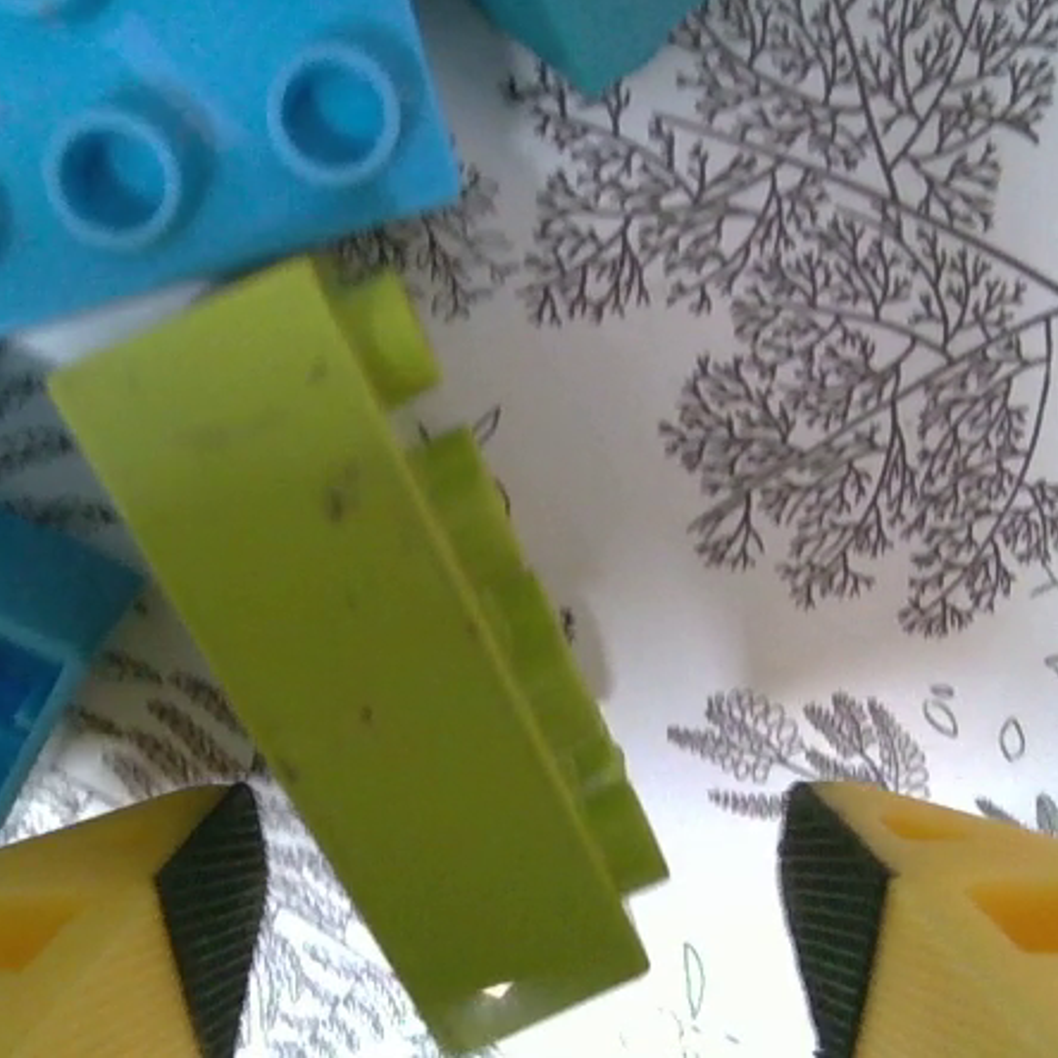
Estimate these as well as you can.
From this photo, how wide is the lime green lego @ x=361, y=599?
2.6 cm
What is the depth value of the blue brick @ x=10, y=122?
6.6 cm
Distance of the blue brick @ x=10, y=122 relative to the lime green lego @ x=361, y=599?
4.3 cm
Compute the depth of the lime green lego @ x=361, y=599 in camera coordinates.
6.9 cm
